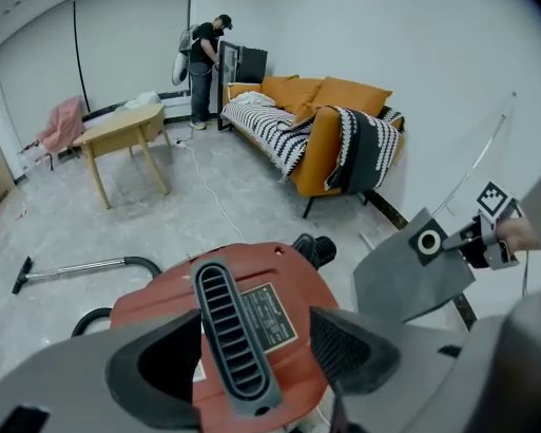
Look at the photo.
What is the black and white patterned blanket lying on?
The patterned blanket is draped over the orange sofa.
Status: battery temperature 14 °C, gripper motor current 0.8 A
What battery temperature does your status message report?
14 °C
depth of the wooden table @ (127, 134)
578 mm
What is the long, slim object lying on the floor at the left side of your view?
It is a vacuum cleaner wand with a floor nozzle on its end.
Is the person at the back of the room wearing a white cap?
No, the cap is black.
